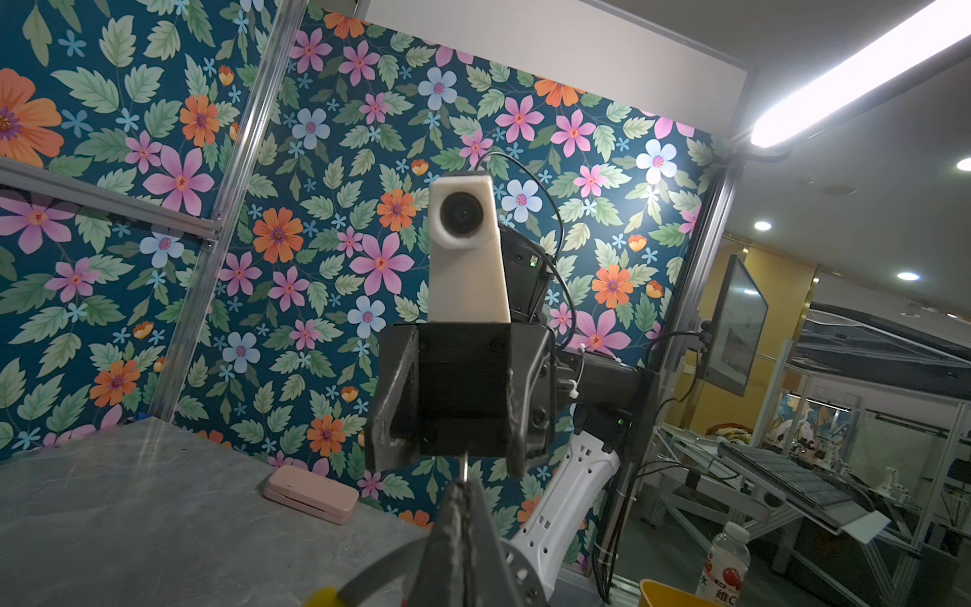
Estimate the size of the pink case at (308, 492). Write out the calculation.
Real span ~ 16.3 cm
Opposite edges: (269, 477), (352, 509)
Apparent span = sqrt((352 - 269)**2 + (509 - 477)**2) = 89 px
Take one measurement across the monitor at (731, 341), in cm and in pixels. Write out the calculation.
Real span ~ 20.5 cm
Opposite edges: (719, 386), (750, 276)
Apparent span = sqrt((750 - 719)**2 + (386 - 276)**2) = 114 px
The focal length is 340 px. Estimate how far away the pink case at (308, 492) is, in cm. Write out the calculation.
Distance = focal length * real span / apparent span = 340 * 16.3 / 89 = 62.3 cm
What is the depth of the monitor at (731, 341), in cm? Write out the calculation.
Distance = focal length * real span / apparent span = 340 * 20.5 / 114 = 61.1 cm
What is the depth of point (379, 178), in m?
0.764
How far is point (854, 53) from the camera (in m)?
0.456
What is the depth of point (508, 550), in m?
0.415
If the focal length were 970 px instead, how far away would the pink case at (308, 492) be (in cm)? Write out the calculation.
Distance = focal length * real span / apparent span = 970 * 16.3 / 89 = 177.7 cm
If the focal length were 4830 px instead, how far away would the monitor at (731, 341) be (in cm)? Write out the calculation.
Distance = focal length * real span / apparent span = 4830 * 20.5 / 114 = 868.6 cm
